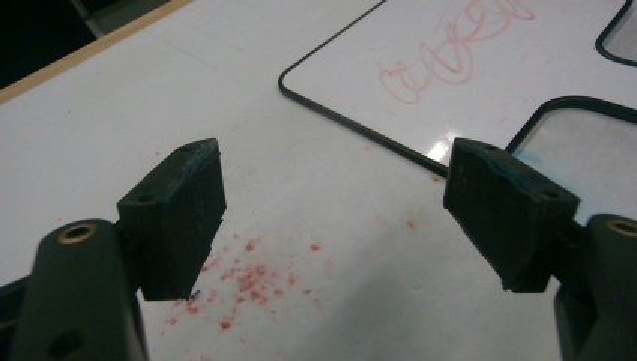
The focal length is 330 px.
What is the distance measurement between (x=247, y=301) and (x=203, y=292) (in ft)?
0.073

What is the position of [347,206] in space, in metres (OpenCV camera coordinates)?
(0.015, 0.013, 0.162)

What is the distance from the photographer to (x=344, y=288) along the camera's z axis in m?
0.137

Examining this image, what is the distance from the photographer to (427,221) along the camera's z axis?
0.149 meters

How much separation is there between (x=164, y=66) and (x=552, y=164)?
0.298m

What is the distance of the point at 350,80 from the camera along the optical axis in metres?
0.219

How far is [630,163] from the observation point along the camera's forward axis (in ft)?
0.481

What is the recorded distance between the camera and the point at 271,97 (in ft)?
0.755

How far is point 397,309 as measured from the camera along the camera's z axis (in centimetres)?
12.8

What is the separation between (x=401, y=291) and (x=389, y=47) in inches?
6.90

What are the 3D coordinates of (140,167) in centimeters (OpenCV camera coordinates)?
(-11.4, -0.8, 21.0)

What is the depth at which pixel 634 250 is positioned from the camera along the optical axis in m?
0.063

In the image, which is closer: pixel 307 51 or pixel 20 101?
pixel 307 51

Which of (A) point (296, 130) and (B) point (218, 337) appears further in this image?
(A) point (296, 130)

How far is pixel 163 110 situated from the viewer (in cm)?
24.6

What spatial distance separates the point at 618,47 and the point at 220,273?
0.259m

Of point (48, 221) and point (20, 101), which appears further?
point (20, 101)

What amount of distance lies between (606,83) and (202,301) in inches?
9.28

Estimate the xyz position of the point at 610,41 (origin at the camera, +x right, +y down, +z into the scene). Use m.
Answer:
(0.179, -0.084, 0.197)

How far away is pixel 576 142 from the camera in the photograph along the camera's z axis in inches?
6.27

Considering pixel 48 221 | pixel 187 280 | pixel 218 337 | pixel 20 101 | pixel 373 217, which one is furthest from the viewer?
pixel 20 101

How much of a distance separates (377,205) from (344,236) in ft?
0.075

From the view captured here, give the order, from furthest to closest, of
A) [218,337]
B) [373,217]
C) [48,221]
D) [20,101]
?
[20,101]
[48,221]
[373,217]
[218,337]
